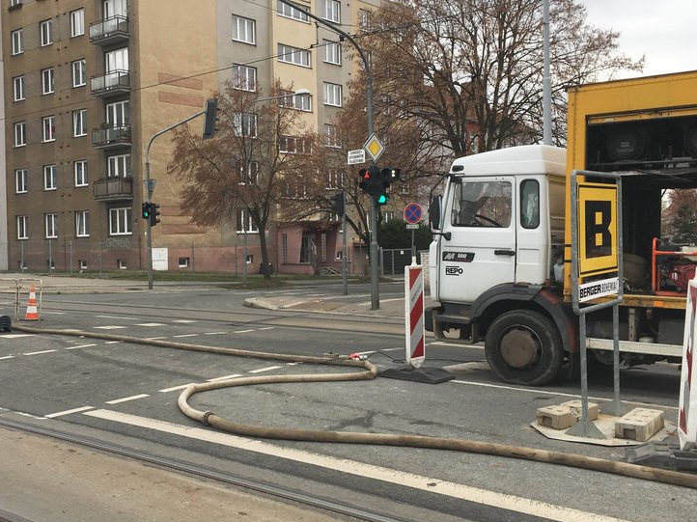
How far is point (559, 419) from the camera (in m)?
6.664
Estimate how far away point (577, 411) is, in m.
6.854
